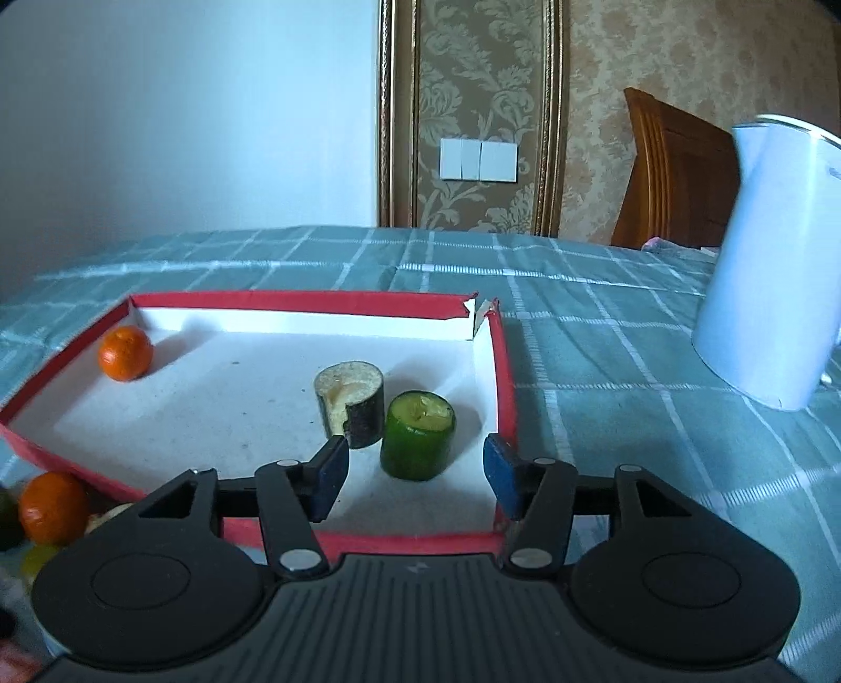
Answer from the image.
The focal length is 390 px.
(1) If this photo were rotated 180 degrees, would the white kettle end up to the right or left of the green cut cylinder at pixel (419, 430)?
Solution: Left
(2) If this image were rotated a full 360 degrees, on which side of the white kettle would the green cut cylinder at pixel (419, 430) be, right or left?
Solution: Left
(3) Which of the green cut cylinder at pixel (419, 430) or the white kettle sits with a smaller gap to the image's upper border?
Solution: The white kettle
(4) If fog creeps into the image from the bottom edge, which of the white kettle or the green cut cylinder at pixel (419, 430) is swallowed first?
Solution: The green cut cylinder
